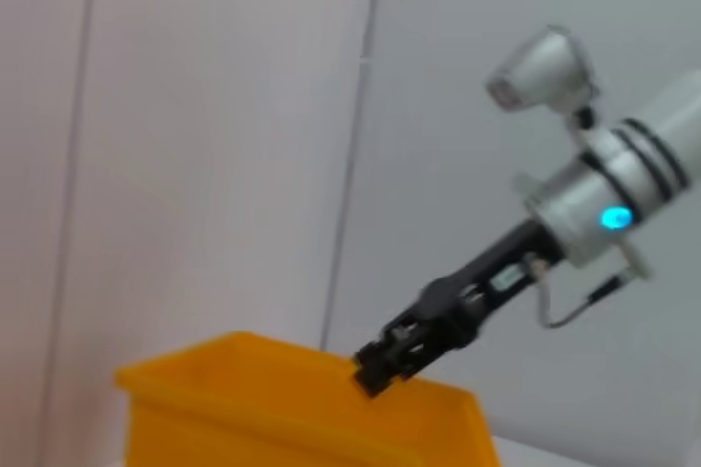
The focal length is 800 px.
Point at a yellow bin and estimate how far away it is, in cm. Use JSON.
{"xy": [254, 416], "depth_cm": 43.9}
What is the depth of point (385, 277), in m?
0.89
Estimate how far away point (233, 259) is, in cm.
70.7
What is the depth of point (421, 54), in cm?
86.6
